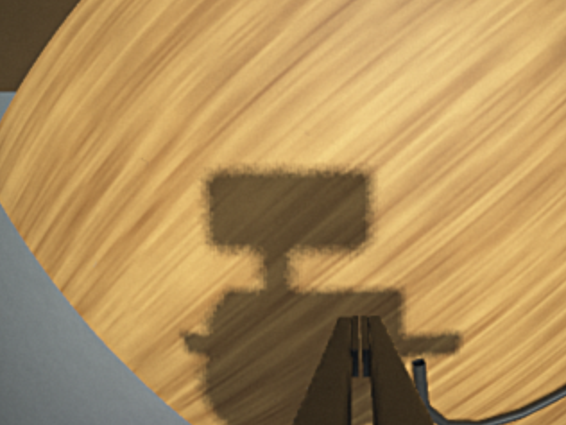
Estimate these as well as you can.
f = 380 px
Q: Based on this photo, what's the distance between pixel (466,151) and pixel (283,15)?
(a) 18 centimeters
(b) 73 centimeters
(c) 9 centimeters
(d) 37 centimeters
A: c
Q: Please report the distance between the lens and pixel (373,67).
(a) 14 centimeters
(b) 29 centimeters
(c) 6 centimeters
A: a
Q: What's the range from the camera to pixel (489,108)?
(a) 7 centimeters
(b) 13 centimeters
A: b
